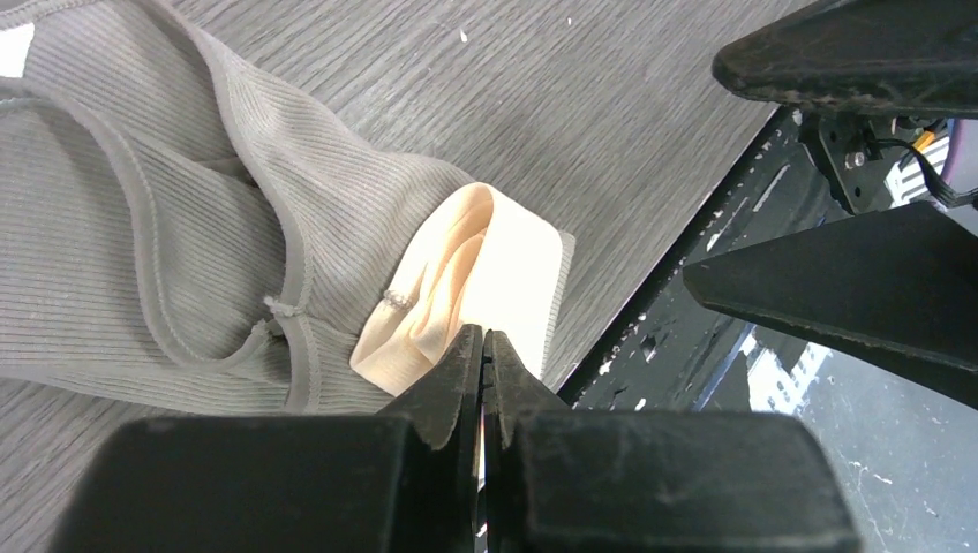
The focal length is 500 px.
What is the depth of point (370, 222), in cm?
14.1
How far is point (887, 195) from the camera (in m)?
0.311
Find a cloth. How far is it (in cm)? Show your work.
Position in the image: (483, 267)
Edges: (398, 267), (546, 347)
Size in the image = sqrt((546 - 398)**2 + (347 - 267)**2) = 168 px
Physical size ~ 5.2 cm
Distance from the camera = focal length * physical size / size in the image = 500 * 5.2 / 168 = 15.5 cm
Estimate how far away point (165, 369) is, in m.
0.123
